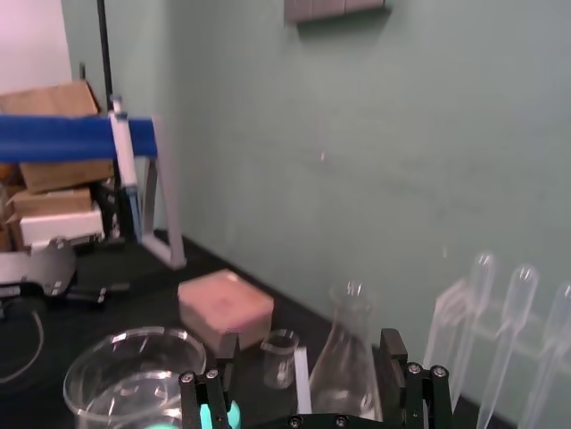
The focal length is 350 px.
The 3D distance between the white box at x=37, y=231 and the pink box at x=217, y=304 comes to 1.465 meters.
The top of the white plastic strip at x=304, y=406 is 0.180 meters above the table.
